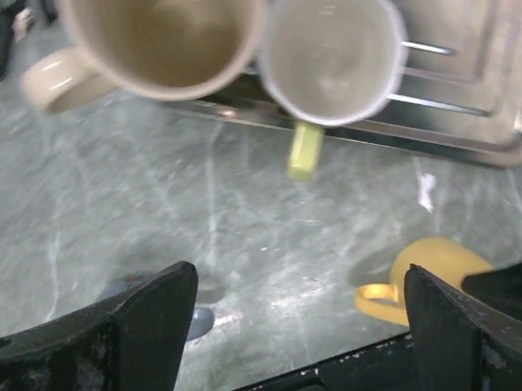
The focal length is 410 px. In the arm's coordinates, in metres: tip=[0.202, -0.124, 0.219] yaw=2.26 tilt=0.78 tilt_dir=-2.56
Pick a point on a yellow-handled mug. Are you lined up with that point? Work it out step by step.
Yellow-handled mug: at (439, 254)
Where the gripper would land if lowered vertically: (283, 214)
Offset right in the picture ≈ 0.126 m
Offset up in the picture ≈ -0.029 m
Picture right, in the arm's axes = (cos(yaw), sin(yaw)) = (cos(2.26), sin(2.26)) = (-0.636, 0.772)
Picture up, in the arm's axes = (-sin(yaw), cos(yaw)) = (-0.772, -0.636)
Move = offset right × picture right + offset up × picture up = 0.126 × (-0.636, 0.772) + (-0.029) × (-0.772, -0.636) = (-0.058, 0.116) m
Goal = tip + move = (0.202, -0.124) + (-0.058, 0.116) = (0.144, -0.008) m
Length of the move = √((-0.058)² + 0.116²) = 0.130 m
Lined up (within 0.02 m)? 0.130 ≥ 0.02, so no
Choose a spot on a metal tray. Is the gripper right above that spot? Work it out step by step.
Metal tray: at (464, 113)
Where the gripper would land if lowered vertically: (283, 214)
Offset right in the picture ≈ 0.154 m
Offset up in the picture ≈ 0.089 m
Picture right, in the arm's axes = (cos(yaw), sin(yaw)) = (cos(2.26), sin(2.26)) = (-0.636, 0.772)
Picture up, in the arm's axes = (-sin(yaw), cos(yaw)) = (-0.772, -0.636)
Move = offset right × picture right + offset up × picture up = 0.154 × (-0.636, 0.772) + 0.089 × (-0.772, -0.636) = (-0.167, 0.062) m
Goal = tip + move = (0.202, -0.124) + (-0.167, 0.062) = (0.035, -0.062) m
Length of the move = √((-0.167)² + 0.062²) = 0.178 m
Lined up (within 0.02 m)? 0.178 ≥ 0.02, so no
